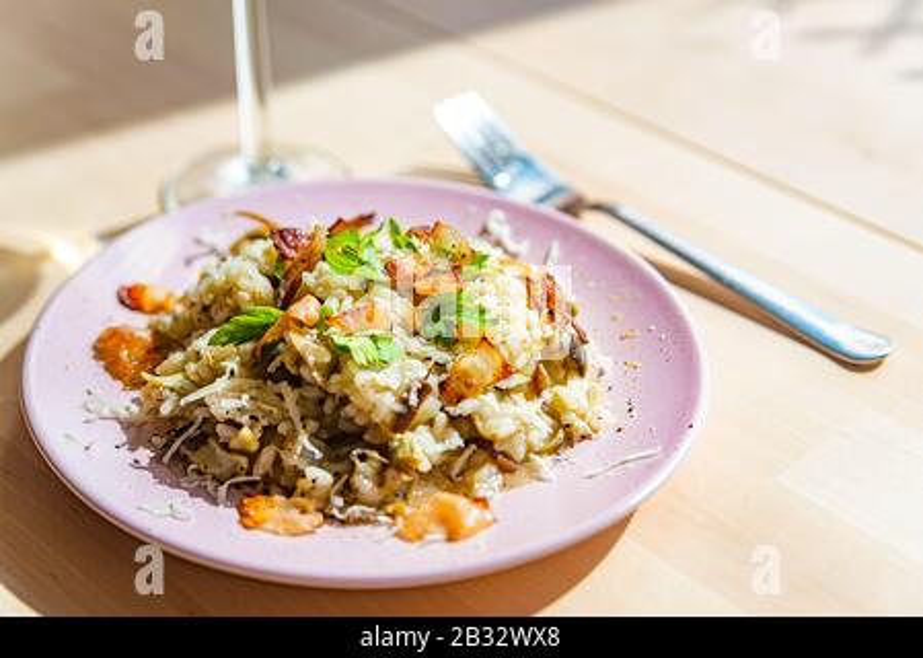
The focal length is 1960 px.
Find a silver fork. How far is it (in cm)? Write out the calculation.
Pixel: (562, 196)
Edges: (434, 114), (878, 360)
Apparent size = sqrt((878 - 434)^2 + (360 - 114)^2) = 508 px
Actual size: about 21.4 cm
Distance = focal length * actual size / apparent size = 1960 * 21.4 / 508 = 82.6 cm
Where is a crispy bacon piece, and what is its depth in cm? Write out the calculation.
Pixel: (445, 517)
Edges: (397, 523), (490, 513)
Apparent size = sqrt((490 - 397)^2 + (523 - 513)^2) = 94 px
Actual size: about 2.9 cm
Distance = focal length * actual size / apparent size = 1960 * 2.9 / 94 = 60.5 cm
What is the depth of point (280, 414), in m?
0.629
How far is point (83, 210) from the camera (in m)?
0.829
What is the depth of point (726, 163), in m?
0.872
